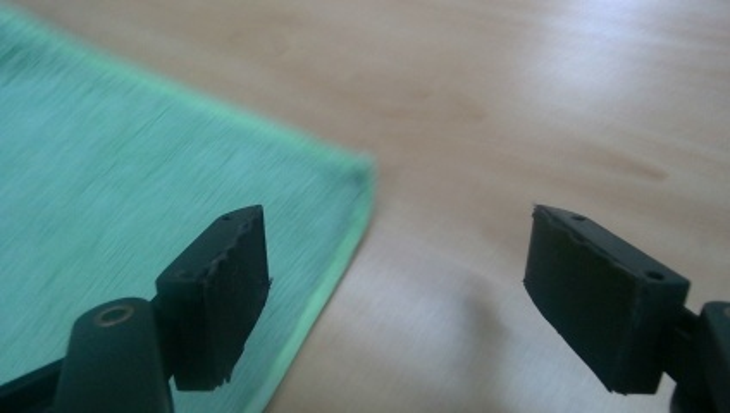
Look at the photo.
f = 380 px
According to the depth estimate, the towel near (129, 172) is 15.3 centimeters from the camera.
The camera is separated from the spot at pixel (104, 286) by 13.1 centimeters.
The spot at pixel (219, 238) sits 7.7 centimeters from the camera.
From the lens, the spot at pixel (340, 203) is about 14.3 centimeters away.
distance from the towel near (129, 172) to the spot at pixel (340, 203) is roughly 8.8 centimeters
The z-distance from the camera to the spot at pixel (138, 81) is 17.6 centimeters.
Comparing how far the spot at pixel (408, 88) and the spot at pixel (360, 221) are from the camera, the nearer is the spot at pixel (360, 221).
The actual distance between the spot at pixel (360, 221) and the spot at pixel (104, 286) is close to 9.4 centimeters.
